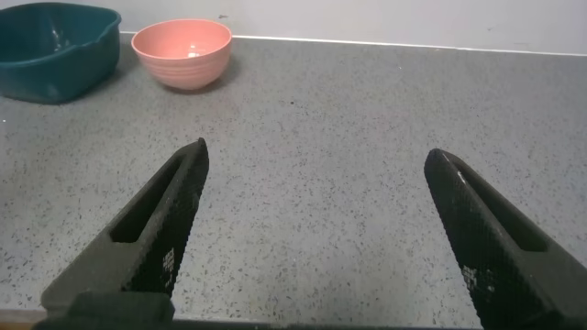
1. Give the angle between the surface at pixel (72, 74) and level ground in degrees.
72 deg.
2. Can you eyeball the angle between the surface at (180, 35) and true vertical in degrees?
23 deg.
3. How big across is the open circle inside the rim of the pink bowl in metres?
0.14 meters.
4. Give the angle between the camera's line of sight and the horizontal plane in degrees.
45 deg.
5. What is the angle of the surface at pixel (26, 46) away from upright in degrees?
23 deg.
